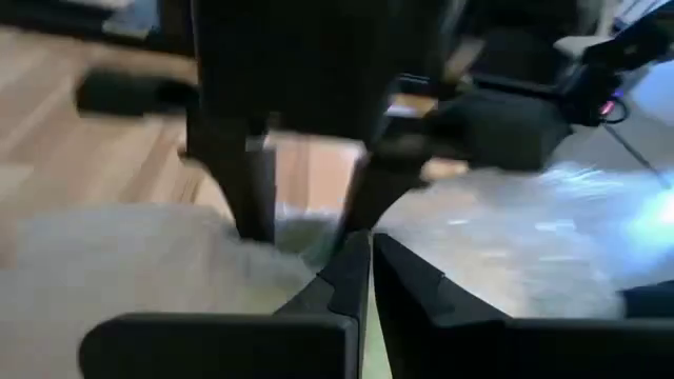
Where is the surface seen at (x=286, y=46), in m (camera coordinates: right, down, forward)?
(-0.013, -0.035, 0.082)

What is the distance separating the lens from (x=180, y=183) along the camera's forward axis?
0.313 metres

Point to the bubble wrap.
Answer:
(316, 247)

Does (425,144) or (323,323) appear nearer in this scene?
(323,323)

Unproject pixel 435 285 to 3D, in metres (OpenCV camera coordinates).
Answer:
(0.019, 0.019, 0.069)

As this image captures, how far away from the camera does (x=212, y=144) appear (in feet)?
0.499

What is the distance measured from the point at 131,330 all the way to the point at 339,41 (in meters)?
0.072

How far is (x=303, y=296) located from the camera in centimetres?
6.5

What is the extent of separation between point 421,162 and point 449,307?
98 mm

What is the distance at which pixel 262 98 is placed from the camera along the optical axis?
0.297 feet

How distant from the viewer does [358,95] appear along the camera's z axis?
9.1 cm

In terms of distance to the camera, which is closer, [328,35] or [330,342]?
[330,342]

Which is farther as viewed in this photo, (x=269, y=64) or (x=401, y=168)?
(x=401, y=168)

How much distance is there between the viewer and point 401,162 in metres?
0.151

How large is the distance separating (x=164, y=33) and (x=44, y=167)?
247 mm

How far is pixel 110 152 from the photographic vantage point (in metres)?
0.326

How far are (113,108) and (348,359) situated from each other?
16.0 centimetres

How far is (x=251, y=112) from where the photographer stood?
9.3 cm
